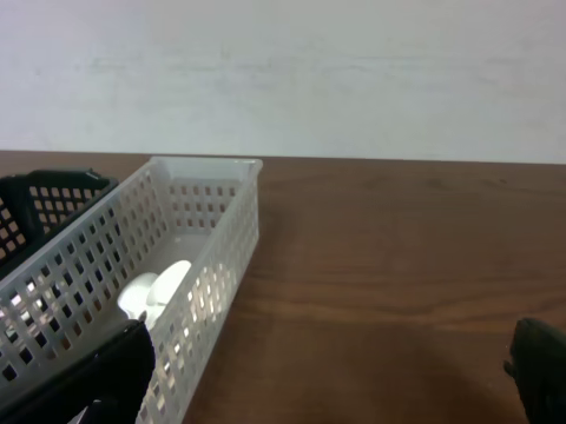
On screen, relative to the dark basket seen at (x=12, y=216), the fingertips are lower.
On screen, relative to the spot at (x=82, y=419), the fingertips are higher.
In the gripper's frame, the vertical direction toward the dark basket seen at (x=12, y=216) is down.
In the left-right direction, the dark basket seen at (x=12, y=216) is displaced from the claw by 31 cm to the left.
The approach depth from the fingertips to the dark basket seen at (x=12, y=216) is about 27 cm.
